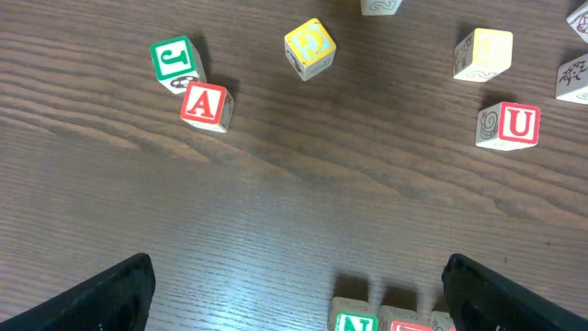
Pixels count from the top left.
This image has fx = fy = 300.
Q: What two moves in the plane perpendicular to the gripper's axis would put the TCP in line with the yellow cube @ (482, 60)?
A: right: 0.143 m, then up: 0.045 m
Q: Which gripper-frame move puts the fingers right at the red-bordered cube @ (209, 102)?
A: left: 0.065 m, then up: 0.017 m, then forward: 0.150 m
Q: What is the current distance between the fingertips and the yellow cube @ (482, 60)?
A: 0.225 m
